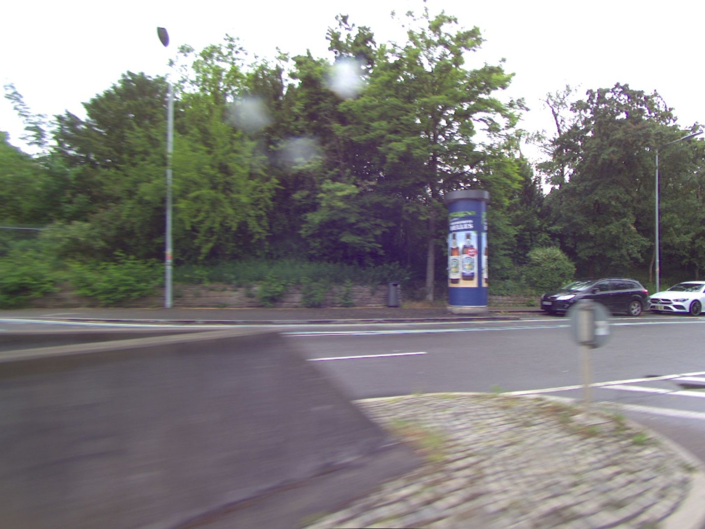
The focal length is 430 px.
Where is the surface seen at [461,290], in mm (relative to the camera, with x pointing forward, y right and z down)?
(14816, 3776, 871)

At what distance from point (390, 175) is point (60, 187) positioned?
13.6 meters

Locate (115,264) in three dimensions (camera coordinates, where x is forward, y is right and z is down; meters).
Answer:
(16.83, -8.83, -0.01)

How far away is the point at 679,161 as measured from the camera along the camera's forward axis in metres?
22.6

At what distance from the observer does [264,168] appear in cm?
1804

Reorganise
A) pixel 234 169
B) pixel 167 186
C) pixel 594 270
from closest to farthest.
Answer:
pixel 167 186, pixel 234 169, pixel 594 270

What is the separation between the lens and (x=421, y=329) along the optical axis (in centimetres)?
1084

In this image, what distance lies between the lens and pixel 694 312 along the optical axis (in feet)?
55.5

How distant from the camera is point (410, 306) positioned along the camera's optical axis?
17.2 meters

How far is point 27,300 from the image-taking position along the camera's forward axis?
47.2ft

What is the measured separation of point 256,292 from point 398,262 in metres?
6.69

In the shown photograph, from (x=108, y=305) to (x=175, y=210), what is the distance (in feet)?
12.6

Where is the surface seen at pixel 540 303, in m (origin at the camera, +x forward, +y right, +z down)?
(16.84, 7.51, 1.48)

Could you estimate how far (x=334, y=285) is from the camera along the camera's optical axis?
17431mm

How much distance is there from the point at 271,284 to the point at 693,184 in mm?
25185

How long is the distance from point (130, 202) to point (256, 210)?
4224 mm

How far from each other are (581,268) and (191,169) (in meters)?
20.4

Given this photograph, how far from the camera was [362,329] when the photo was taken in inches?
426

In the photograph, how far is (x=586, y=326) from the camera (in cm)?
384

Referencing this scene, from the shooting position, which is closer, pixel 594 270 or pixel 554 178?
pixel 554 178

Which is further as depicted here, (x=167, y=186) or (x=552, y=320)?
(x=167, y=186)

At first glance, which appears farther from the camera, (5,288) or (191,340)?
(5,288)

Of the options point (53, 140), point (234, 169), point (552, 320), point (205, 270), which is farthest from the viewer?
point (53, 140)
